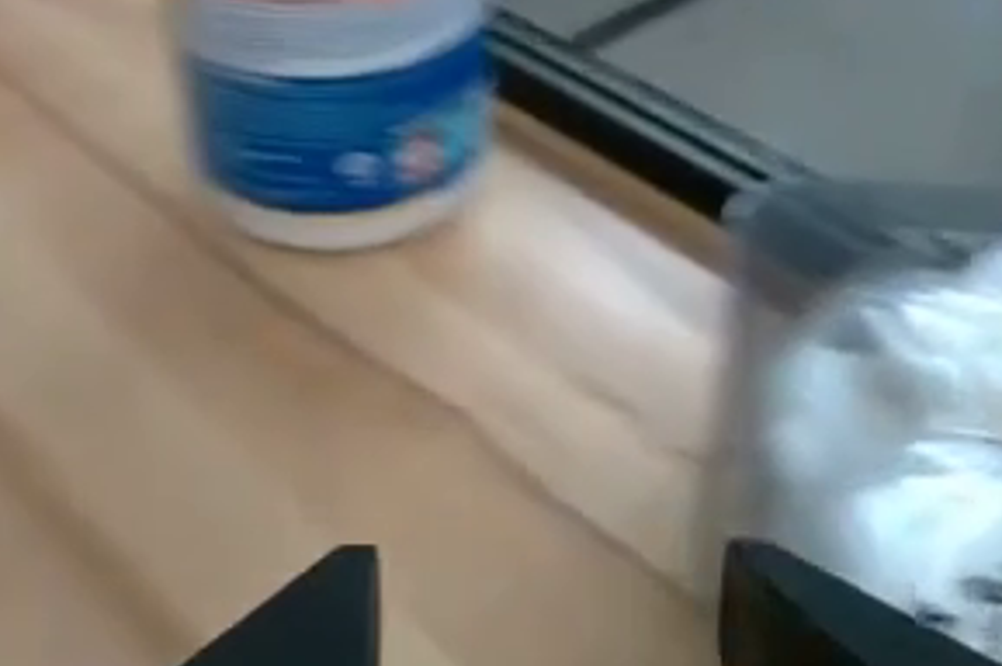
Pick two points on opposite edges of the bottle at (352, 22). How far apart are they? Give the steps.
Real size ≈ 9.3 cm
Edges: (178, 22), (483, 22)
Size in pixels = 483 − 178 = 305 px
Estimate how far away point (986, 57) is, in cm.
209.5
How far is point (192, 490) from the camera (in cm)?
32.0
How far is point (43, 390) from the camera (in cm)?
34.6
